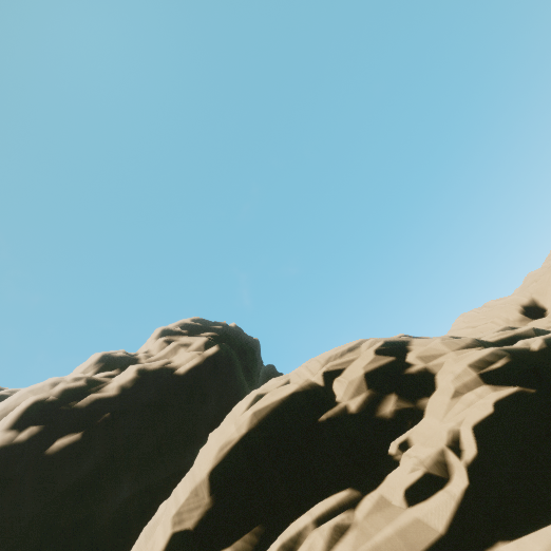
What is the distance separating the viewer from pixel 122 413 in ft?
86.9

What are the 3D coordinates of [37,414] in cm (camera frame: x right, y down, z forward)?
(-1862, 1108, 2655)

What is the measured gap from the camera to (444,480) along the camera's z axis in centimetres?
891

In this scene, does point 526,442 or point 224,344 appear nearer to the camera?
point 526,442

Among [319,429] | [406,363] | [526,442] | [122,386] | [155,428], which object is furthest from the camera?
[122,386]

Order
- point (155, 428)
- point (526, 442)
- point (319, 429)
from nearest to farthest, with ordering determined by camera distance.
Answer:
point (526, 442) → point (319, 429) → point (155, 428)

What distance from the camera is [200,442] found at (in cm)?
2708

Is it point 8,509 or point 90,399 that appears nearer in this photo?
point 8,509

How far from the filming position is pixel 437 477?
8988 mm

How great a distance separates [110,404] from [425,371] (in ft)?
81.2

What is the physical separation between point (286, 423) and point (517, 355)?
8.83m

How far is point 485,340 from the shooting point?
48.0ft

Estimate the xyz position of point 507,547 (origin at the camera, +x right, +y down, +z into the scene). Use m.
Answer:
(5.47, 6.45, 7.35)

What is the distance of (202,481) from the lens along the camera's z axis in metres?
10.9

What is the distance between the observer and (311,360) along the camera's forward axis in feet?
54.7

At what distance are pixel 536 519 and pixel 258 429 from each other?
27.5 ft

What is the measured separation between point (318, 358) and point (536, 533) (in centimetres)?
984

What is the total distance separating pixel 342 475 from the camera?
10723 mm

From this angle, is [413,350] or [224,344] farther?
[224,344]

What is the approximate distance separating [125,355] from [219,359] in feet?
37.4

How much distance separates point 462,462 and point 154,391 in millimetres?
26142

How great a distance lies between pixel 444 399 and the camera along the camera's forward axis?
11.4 metres

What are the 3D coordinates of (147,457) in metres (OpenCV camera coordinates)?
(-9.36, 13.50, 24.27)
